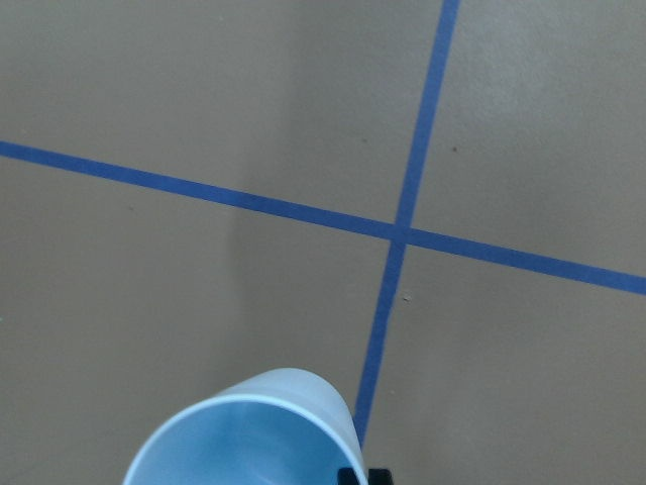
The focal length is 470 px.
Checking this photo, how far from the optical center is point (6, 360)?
1.079 feet

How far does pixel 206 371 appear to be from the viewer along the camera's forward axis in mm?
311

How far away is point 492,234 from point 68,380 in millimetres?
302

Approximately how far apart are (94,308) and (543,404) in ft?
0.984

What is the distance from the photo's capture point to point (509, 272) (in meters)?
0.288

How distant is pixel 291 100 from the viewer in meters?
0.306

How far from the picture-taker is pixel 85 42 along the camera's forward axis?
12.77 inches

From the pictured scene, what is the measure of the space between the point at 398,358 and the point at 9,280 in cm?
27.6

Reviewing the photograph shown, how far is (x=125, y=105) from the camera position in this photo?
0.320 metres

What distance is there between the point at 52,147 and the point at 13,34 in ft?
0.287

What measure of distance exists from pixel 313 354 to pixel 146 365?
0.115 metres

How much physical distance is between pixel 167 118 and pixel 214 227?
8.2 centimetres

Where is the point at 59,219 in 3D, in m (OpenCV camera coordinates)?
(-0.185, -0.015, 0.325)

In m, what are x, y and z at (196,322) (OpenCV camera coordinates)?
(-0.085, 0.055, 0.312)

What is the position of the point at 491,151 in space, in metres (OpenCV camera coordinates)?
(0.104, -0.056, 0.290)

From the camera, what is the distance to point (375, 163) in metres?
0.299

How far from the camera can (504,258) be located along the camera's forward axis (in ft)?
0.945

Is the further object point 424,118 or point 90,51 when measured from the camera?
point 90,51

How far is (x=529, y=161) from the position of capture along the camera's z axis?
287 millimetres

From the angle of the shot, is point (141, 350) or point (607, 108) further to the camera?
point (141, 350)

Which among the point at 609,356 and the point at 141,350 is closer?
the point at 609,356
